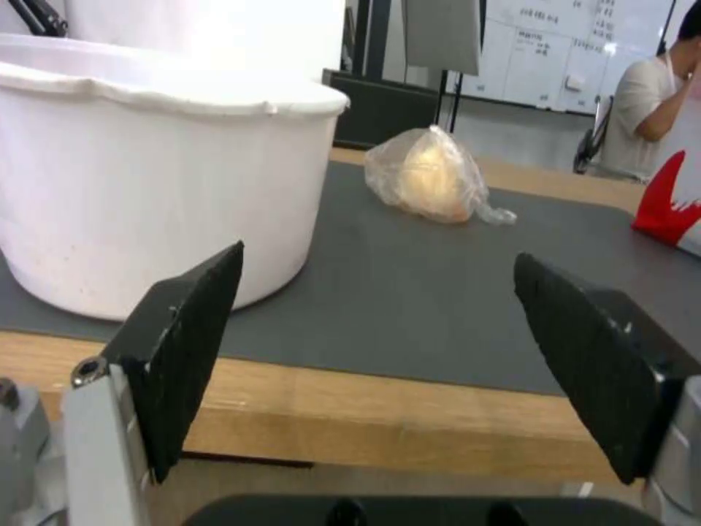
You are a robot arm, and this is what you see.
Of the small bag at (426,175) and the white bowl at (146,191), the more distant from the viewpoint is the small bag.
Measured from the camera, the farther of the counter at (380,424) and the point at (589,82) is the point at (589,82).
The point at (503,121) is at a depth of 291.2cm.
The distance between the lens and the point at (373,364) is 20.7cm.
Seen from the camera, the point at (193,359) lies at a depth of 9.4cm.
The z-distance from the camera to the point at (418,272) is 30.0cm.
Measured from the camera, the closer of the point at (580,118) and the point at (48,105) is the point at (48,105).
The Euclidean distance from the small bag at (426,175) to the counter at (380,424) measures 24.5cm.
